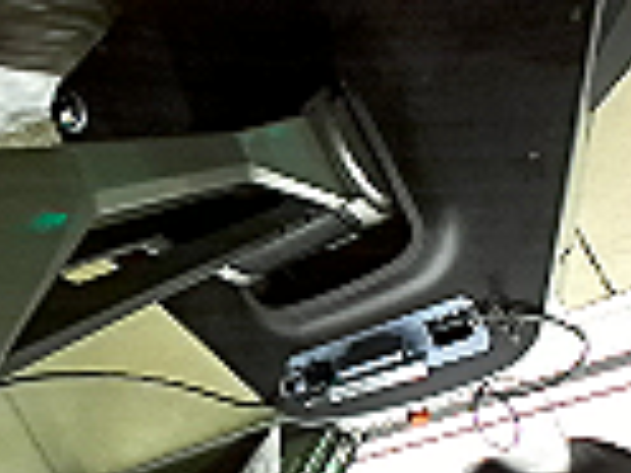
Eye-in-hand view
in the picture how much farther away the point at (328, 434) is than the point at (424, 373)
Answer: 0.413 m
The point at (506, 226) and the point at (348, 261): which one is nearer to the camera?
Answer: the point at (506, 226)
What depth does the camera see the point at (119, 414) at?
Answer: 1.237 m
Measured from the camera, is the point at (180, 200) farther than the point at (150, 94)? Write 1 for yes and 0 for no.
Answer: 0
